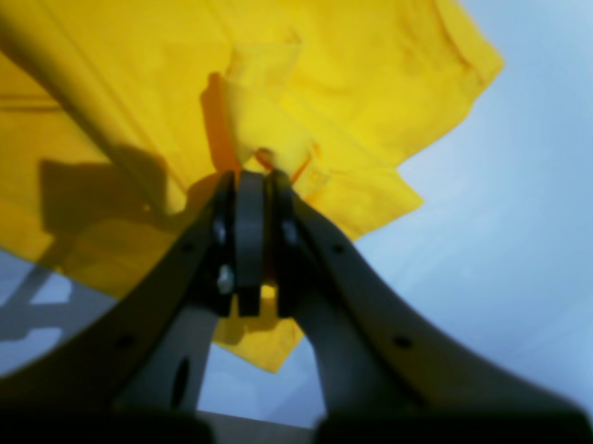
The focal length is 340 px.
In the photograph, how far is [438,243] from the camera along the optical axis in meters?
0.233

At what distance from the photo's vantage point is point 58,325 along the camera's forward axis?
166 mm

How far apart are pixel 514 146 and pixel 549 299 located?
0.139 m

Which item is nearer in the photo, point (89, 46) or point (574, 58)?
point (89, 46)

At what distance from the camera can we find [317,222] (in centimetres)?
9.5

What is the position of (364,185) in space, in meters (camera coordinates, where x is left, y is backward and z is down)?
(-0.034, -0.176, -0.019)

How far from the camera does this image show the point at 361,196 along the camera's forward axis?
0.580ft

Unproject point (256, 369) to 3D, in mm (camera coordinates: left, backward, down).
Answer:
(26, -214, 94)

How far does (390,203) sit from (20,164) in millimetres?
180

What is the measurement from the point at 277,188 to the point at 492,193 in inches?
7.28

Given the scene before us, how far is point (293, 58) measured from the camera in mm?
156

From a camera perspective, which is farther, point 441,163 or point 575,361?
point 575,361

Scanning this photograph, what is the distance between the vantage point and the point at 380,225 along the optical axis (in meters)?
0.199

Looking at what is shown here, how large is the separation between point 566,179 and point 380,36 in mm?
173

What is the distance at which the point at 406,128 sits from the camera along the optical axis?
0.604 feet

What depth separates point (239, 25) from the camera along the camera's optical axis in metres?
0.147

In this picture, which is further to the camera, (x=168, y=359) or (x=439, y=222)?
(x=439, y=222)
